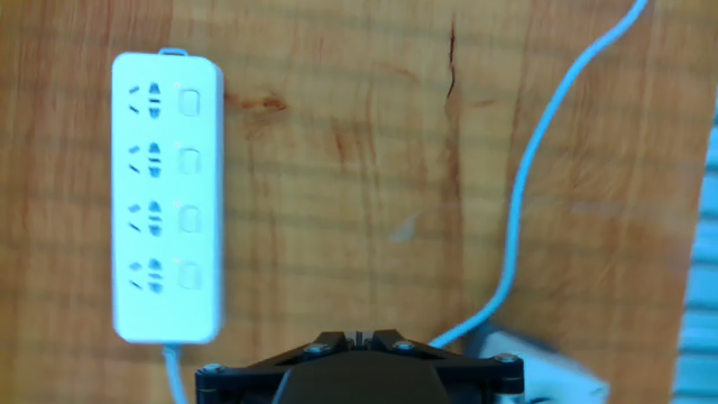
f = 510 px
### How long would a straight line from the spot at pixel (110, 165) to the white power strip seen at (166, 196) be in cm?
6.2

### From this vantage point, how far off is the white power strip seen at (166, 196) in cm?
37.1

### Is the spot at pixel (303, 83) nearer than 93 centimeters to the camera or not? (yes/no)
Yes

### Give me the range from the camera to the spot at pixel (110, 165). (in cm)
39.3

### what depth is the spot at pixel (201, 311) at
(in cm)
37.8

### Please tell me the depth of the spot at pixel (674, 100) as seen from the camera. (in cm)
41.5

### Quick check: how far is the spot at pixel (240, 66) from the spot at pixel (201, 311) in cm?
18.9

### Estimate the true distance between the spot at pixel (303, 83) and the spot at pixel (494, 145). (in cm)
16.0

